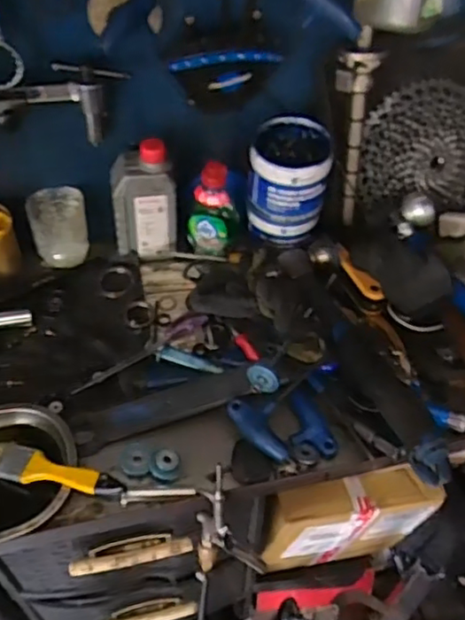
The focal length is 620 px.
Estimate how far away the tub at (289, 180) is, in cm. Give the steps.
Edges: (293, 115), (286, 244)
Physical size ≈ 17.1 cm
Size in the image = √((293 - 286)² + (244 - 115)²) = 129 px
Depth = focal length · physical size / size in the image = 620 · 17.1 / 129 = 82.2 cm
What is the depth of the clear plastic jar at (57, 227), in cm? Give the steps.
Edges: (57, 186), (57, 268)
Physical size ≈ 11.1 cm
Size in the image = 268 - 186 = 82 px
Depth = focal length · physical size / size in the image = 620 · 11.1 / 82 = 83.9 cm
